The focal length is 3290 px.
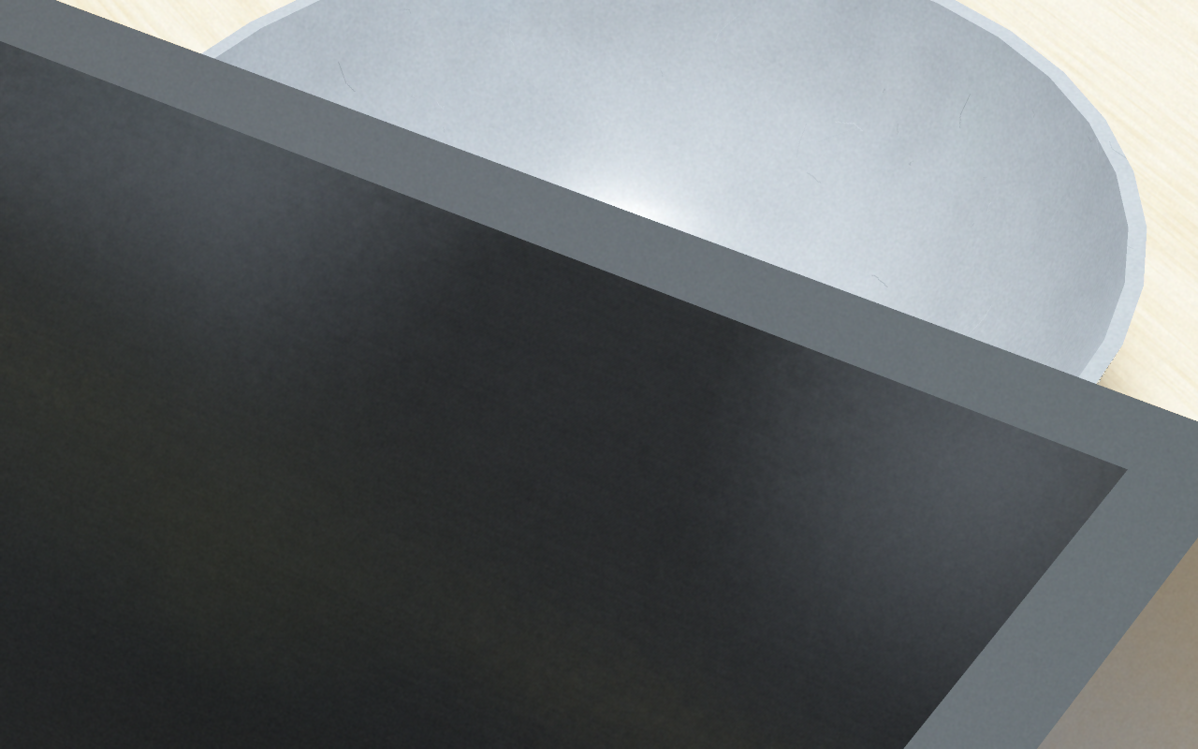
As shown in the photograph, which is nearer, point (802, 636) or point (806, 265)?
point (802, 636)

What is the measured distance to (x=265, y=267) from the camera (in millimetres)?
368

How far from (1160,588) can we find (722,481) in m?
0.061

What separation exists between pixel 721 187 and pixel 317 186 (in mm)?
258

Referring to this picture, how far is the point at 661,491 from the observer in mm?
350

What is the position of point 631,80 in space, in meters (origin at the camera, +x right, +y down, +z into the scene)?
(0.006, -0.054, 0.611)

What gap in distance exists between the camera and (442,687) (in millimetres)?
394

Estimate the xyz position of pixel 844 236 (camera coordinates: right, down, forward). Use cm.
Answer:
(4.4, -2.5, 59.6)

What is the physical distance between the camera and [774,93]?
605 mm

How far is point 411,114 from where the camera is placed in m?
0.605

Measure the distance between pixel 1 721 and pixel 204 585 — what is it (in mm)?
64

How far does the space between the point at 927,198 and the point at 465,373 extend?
243 mm

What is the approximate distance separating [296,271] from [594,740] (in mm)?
66

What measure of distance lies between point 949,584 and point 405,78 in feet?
0.953

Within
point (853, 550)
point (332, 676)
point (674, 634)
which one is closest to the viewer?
point (853, 550)

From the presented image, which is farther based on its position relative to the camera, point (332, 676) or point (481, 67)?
point (481, 67)

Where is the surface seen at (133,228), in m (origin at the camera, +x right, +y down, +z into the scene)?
(-0.053, -0.017, 0.378)

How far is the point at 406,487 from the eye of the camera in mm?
376

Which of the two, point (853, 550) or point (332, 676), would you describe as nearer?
point (853, 550)

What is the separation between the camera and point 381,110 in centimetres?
60.2

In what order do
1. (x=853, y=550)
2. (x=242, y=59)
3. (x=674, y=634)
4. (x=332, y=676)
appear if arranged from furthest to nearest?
(x=242, y=59)
(x=332, y=676)
(x=674, y=634)
(x=853, y=550)

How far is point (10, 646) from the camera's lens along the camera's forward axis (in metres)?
0.448

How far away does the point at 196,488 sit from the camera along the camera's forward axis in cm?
40.0
